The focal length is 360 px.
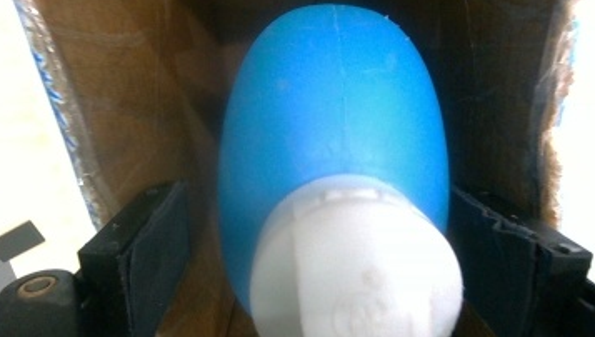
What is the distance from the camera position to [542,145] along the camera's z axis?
7.7 centimetres

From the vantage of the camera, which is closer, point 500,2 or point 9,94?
point 500,2

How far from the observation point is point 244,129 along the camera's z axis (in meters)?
0.08

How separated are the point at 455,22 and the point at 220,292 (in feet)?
0.42

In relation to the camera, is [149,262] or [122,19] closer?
[149,262]

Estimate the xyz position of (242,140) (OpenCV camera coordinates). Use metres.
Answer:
(-0.012, -0.006, 0.077)

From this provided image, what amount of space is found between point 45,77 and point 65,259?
26.2cm

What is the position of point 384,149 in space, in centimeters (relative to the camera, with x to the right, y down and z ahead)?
(1.7, -0.4, 7.4)

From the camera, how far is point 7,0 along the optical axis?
21.8cm

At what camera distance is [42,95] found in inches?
9.26

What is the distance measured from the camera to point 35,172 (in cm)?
25.3

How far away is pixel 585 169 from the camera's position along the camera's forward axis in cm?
25.4

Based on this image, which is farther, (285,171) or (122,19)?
(122,19)

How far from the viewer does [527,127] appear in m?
0.08

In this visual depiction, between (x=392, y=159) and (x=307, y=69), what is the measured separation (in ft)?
0.09

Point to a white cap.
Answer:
(357, 269)

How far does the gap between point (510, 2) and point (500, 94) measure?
0.79 inches

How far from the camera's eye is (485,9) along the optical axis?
9.2cm

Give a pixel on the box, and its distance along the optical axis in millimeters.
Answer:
(132, 102), 97 millimeters
